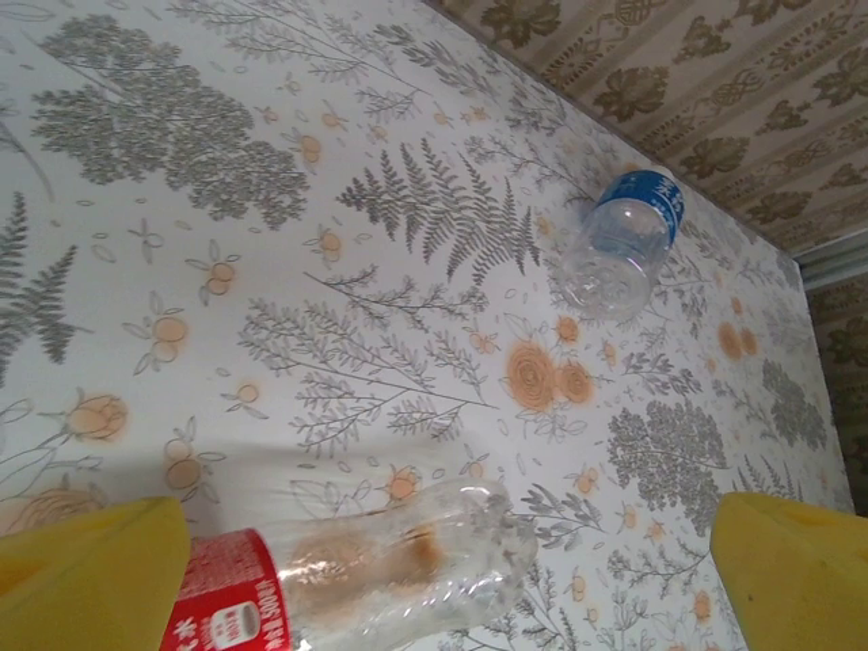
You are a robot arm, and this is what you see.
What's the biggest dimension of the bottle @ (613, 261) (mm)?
Looks like 123 mm.
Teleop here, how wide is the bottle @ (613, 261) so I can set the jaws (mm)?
Looks like 66 mm.
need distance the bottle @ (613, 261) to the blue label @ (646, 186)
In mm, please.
My estimate is 65 mm.
